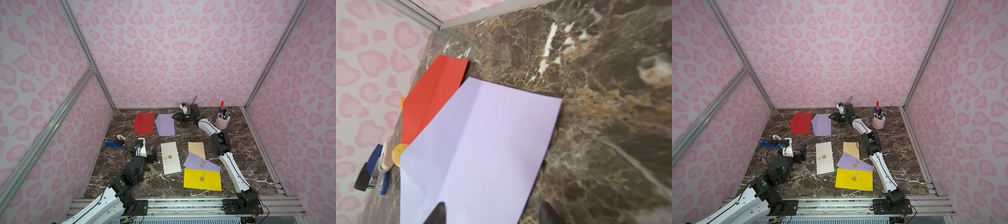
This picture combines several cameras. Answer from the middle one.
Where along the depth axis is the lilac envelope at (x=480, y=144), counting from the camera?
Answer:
0.163 metres
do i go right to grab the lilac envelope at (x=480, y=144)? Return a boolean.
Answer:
false
